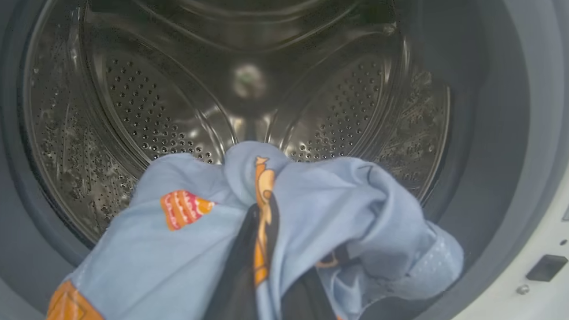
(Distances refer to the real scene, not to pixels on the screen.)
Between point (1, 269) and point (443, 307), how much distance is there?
259mm

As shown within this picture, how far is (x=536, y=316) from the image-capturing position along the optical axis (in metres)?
0.192

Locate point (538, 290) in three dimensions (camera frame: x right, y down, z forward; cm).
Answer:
(16.7, 8.6, 18.2)

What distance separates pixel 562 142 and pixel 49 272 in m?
0.295

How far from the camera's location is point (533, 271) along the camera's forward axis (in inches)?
6.75

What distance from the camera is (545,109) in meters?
0.118

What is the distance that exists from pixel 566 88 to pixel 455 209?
0.099m

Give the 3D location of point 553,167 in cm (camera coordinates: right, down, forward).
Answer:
(12.7, 0.3, 13.2)

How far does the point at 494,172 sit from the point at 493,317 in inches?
4.29

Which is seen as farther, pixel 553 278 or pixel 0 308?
pixel 553 278

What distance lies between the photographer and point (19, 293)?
14.7cm

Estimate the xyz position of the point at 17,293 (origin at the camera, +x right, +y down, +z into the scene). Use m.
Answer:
(-0.148, 0.074, 0.145)

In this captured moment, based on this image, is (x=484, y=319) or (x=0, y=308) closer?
(x=0, y=308)

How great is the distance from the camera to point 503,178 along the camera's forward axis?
149 mm

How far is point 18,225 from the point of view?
16.2 cm

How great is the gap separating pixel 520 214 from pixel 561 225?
0.035 m

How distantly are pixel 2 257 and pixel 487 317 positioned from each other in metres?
0.299

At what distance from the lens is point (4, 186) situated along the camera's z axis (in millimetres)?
154

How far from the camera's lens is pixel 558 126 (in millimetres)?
119

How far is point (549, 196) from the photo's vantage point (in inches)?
5.55
